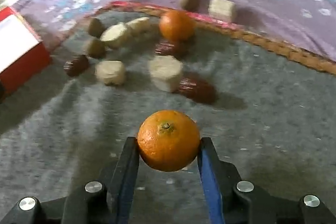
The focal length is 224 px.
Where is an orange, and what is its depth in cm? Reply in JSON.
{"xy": [168, 141], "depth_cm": 10.6}
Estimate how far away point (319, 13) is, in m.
0.257
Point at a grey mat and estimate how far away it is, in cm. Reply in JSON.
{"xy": [271, 120], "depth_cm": 16.5}
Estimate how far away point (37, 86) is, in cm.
22.1
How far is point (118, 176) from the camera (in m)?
0.085
